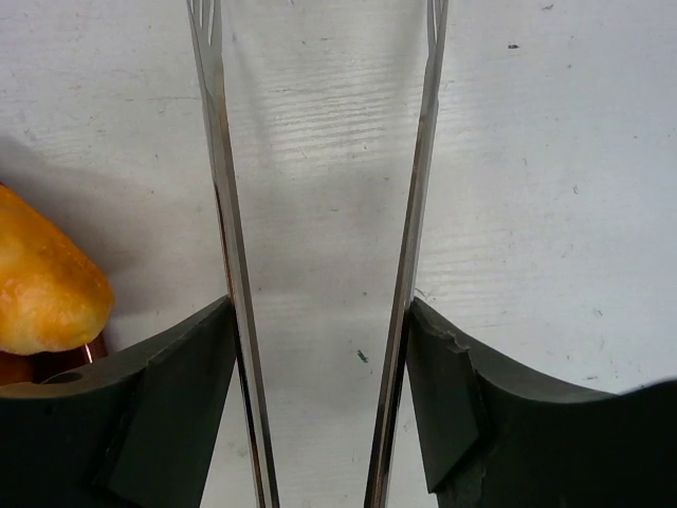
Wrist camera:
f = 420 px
Question: Between pixel (x=226, y=275) and pixel (x=636, y=223), what's the distance? I need it in cm.
Answer: about 20.7 cm

Question: Compute the depth of pixel (x=282, y=488) in camera coordinates. I need it in cm.
Answer: about 23.8 cm

Question: Is pixel (x=307, y=439) nearer to the camera than pixel (x=128, y=434), or the other way round?
Answer: pixel (x=128, y=434)

Question: What's the distance from my viewpoint to pixel (x=636, y=223)? I need it in cm.
Answer: about 20.5 cm

